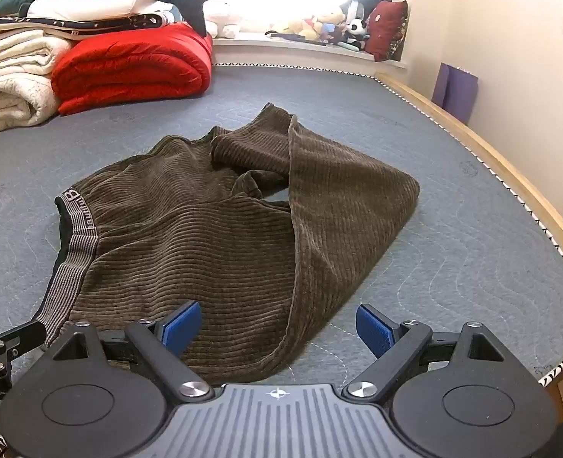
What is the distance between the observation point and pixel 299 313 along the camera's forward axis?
0.291 meters

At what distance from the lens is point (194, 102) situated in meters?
0.836

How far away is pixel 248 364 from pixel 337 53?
1.544 m

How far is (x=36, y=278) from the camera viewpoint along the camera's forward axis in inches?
11.53

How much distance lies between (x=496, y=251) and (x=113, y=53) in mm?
1157

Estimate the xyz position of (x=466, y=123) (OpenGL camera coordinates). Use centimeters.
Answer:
(91.5, 53.0, -113.7)

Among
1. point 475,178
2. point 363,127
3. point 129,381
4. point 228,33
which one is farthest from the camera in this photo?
point 228,33

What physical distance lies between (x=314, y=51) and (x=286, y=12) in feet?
1.221

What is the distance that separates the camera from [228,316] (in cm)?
29.1

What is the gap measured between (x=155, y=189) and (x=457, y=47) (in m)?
1.606

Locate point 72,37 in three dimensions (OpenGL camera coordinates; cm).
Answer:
(-79.3, 74.8, -69.2)

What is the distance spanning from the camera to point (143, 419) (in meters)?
0.042

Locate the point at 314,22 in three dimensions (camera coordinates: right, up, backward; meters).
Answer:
(0.196, 1.194, -1.342)

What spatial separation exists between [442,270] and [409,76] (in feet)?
4.845

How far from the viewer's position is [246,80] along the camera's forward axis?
107.3 cm

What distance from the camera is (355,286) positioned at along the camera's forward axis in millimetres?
347

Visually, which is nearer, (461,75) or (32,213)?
(32,213)

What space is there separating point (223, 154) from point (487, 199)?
0.603 metres

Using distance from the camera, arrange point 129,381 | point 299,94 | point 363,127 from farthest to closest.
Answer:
point 299,94 > point 363,127 > point 129,381

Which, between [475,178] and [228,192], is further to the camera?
[475,178]

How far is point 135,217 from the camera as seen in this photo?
0.389m

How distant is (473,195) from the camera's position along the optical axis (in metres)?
0.560

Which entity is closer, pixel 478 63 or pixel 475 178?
pixel 475 178
